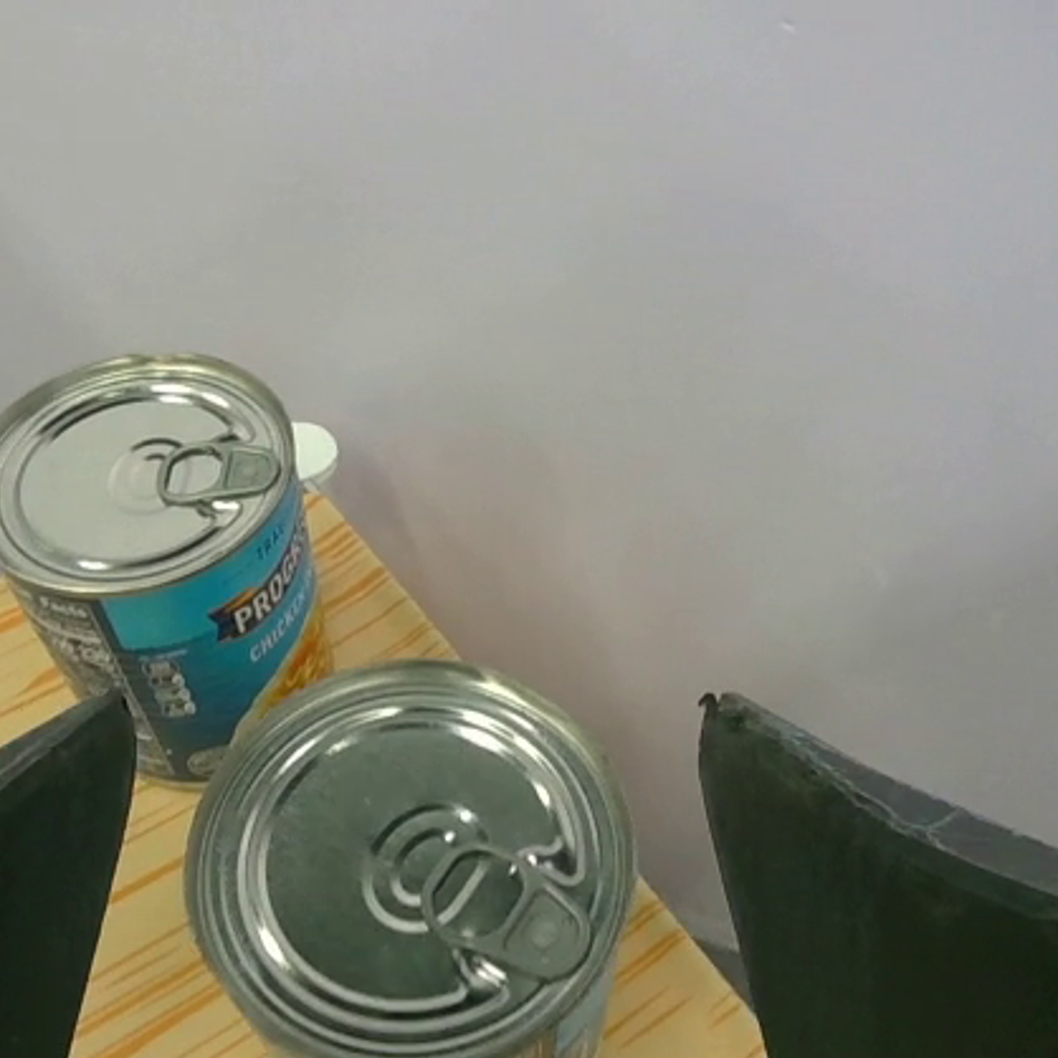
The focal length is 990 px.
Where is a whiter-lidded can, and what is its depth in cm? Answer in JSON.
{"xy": [411, 861], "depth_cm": 19.2}
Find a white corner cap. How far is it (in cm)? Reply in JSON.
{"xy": [315, 444], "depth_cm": 41.6}
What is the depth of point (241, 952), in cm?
18.3
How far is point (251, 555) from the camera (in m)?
0.25
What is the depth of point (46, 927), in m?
0.12
